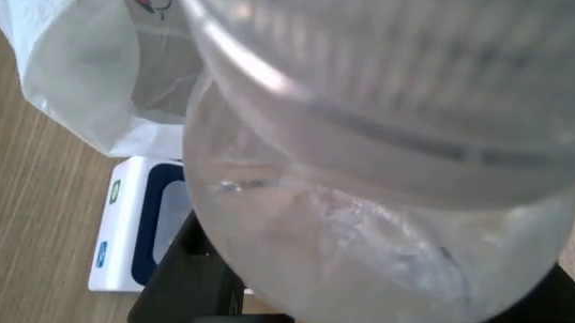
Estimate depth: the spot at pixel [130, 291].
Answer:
Roughly 24.6cm.
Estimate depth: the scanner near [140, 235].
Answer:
Roughly 26.2cm.
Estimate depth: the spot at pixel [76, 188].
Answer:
Roughly 25.8cm.
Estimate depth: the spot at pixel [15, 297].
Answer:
Roughly 22.3cm.
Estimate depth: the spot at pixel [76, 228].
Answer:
Roughly 25.0cm.
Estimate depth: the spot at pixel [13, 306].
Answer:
Roughly 22.2cm.
